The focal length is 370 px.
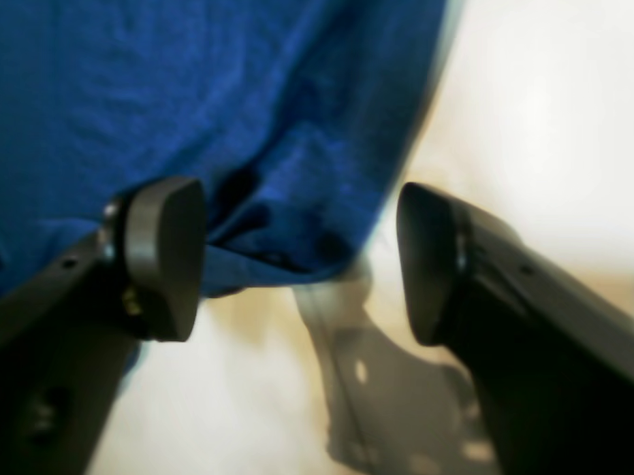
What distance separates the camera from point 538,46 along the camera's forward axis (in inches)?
3.68

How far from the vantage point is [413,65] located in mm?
100

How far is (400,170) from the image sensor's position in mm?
103

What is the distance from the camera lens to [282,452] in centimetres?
16.0

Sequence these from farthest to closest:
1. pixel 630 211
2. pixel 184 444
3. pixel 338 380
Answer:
pixel 184 444 → pixel 338 380 → pixel 630 211

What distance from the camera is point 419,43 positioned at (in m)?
0.10

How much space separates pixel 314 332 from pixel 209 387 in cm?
8.1

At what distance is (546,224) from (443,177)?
28 millimetres

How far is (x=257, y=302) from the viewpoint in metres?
0.16

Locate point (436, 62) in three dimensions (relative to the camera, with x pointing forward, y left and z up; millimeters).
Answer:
(104, -32, 48)

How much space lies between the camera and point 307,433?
0.15m

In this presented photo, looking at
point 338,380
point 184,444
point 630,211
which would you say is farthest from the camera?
point 184,444

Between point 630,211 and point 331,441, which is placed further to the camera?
point 331,441

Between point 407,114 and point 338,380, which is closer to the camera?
point 407,114

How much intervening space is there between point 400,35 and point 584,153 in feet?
0.18

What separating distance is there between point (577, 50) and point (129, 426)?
0.30 metres

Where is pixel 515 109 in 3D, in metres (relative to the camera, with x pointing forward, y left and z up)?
(0.097, -0.050, 0.032)

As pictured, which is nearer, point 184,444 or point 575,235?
point 575,235

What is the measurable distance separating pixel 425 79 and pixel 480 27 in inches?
0.73

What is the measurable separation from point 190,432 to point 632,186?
0.22 metres

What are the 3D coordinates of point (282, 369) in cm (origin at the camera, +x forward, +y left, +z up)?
(15.5, 1.5, -5.5)

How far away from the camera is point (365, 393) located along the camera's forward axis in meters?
0.13

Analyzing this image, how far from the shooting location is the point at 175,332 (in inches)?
3.35
